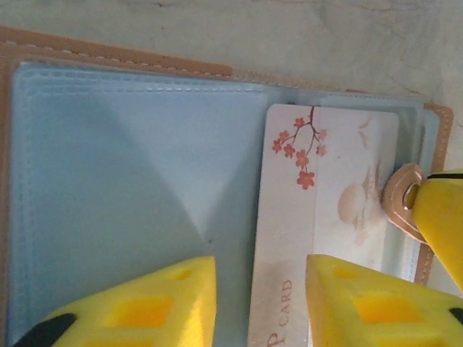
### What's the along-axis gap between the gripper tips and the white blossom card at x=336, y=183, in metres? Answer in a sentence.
The approach depth from the fingertips to the white blossom card at x=336, y=183 is about 0.026 metres.

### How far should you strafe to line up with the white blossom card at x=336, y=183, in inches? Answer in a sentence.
With respect to the gripper tips, the lateral displacement of the white blossom card at x=336, y=183 is 0.9 inches right.

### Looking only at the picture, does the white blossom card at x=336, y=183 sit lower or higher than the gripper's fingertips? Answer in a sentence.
The white blossom card at x=336, y=183 is higher in the picture.

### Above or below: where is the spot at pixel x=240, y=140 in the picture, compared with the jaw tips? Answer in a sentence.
In the picture, the spot at pixel x=240, y=140 is above the jaw tips.

